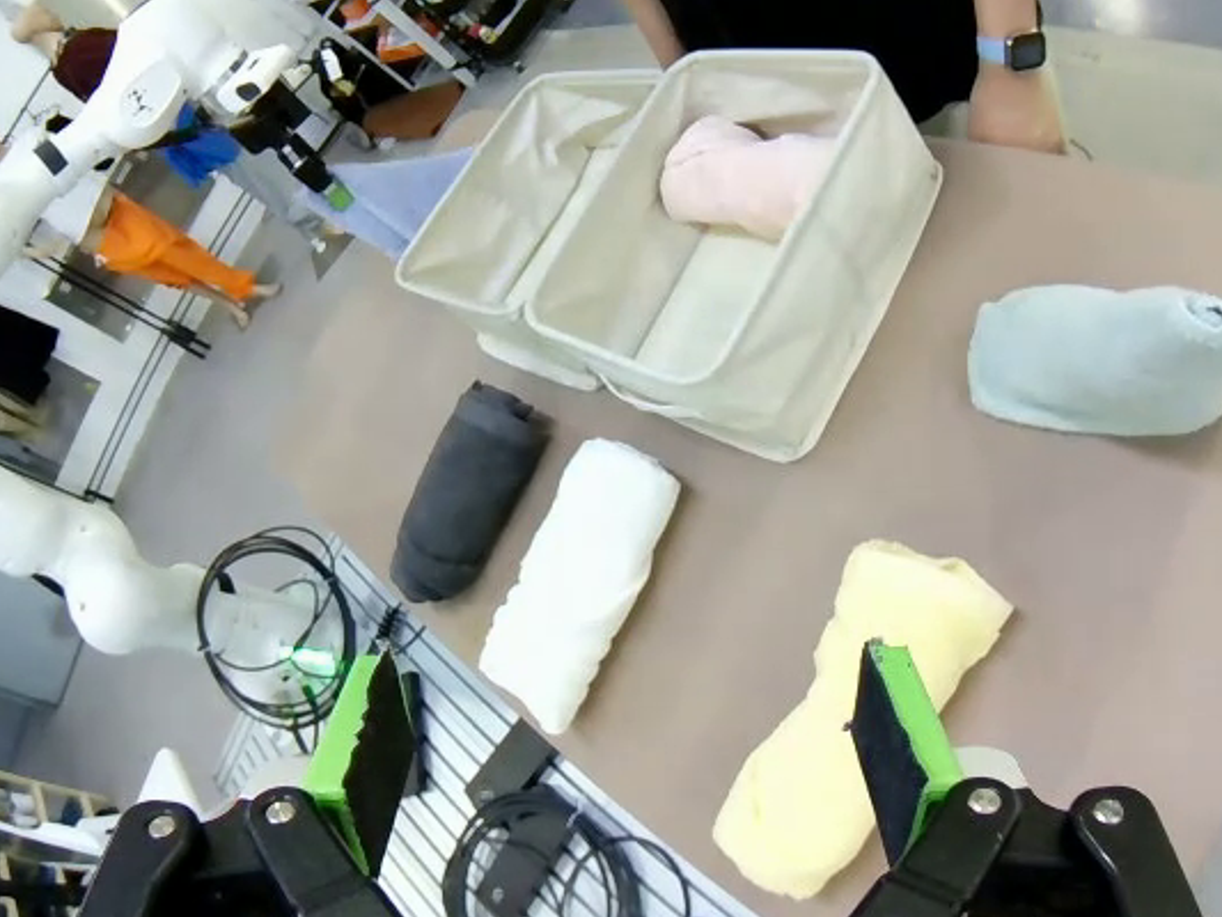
> Width of the white towel located at column 588, row 558 please. Give it in centimeters.
9.3
> Before I go further, how long is the white towel located at column 588, row 558 in centimeters?
20.7
